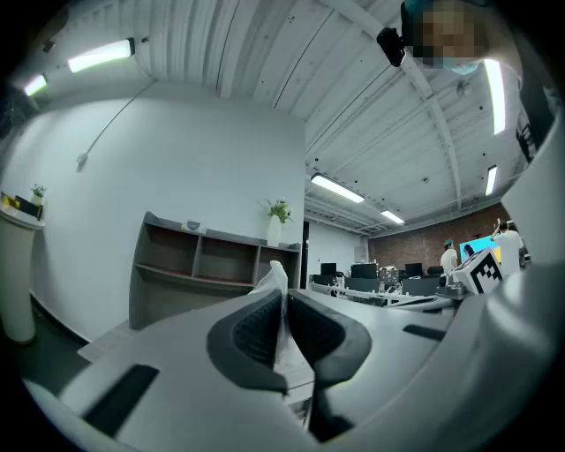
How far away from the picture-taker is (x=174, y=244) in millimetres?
613

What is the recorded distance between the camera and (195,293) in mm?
606

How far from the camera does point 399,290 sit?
5.697 feet

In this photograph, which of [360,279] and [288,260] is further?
[360,279]

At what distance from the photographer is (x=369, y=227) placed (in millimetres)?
4239

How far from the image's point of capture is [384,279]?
6.624 feet

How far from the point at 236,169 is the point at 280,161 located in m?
0.394

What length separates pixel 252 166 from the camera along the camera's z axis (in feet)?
3.093

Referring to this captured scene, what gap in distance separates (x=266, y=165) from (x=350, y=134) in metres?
1.399

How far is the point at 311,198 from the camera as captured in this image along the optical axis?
3.099 m

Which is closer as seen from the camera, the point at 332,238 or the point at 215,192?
the point at 215,192

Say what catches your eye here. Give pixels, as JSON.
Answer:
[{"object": "pack", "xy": [274, 281]}]

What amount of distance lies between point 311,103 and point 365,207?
3.038 meters

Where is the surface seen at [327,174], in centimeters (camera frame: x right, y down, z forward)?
(84.2, -99.2, 234.3)

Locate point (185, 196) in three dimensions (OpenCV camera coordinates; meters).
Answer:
(-0.593, -0.187, 0.699)

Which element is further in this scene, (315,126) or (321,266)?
(321,266)

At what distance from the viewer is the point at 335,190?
2.095m

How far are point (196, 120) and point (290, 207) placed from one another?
109.0 cm
